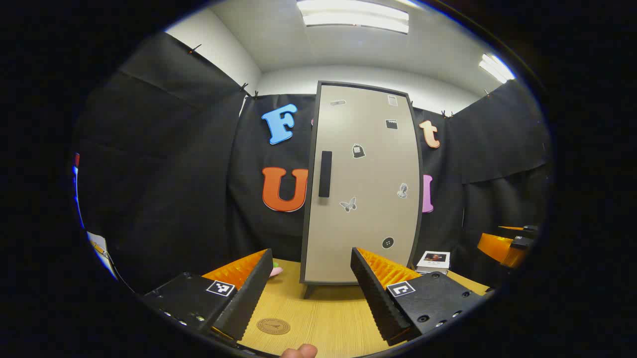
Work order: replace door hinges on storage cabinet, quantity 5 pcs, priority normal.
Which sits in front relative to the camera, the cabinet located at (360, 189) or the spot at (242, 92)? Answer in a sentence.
The closer one is the cabinet located at (360, 189).
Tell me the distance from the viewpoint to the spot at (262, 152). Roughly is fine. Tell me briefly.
Estimated at 98 cm.
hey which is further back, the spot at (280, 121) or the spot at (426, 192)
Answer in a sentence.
The spot at (280, 121) is the farther one.
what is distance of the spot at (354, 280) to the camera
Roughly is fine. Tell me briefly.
Roughly 40 cm from the viewpoint.
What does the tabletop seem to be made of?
Light wood
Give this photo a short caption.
Gripper facing a small closed cabinet
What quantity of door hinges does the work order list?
5 pcs
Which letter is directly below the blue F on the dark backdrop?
An orange-red U
